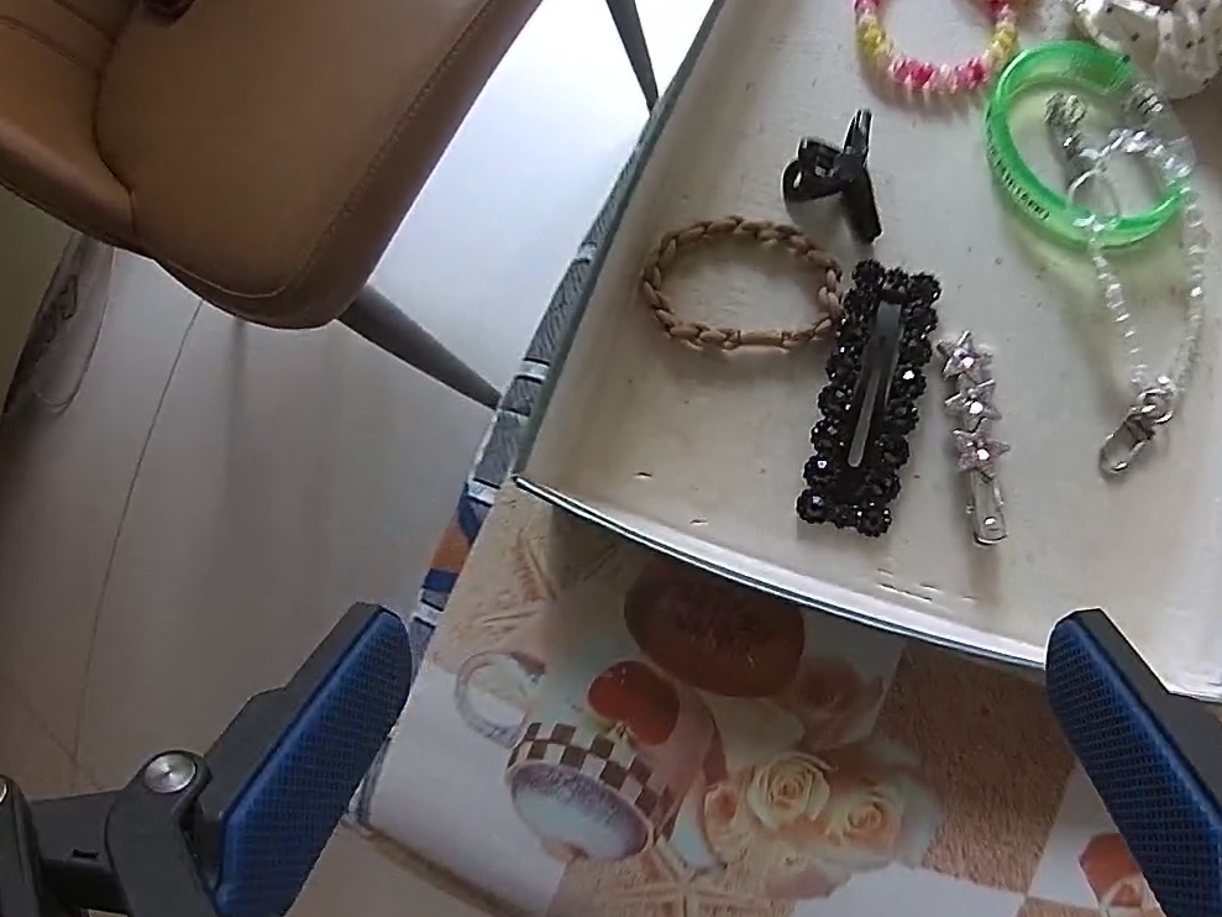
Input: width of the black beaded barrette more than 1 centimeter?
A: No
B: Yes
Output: B
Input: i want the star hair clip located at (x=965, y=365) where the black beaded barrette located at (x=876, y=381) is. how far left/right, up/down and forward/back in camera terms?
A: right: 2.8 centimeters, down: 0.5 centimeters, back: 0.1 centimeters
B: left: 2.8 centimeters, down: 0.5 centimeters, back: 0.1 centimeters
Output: B
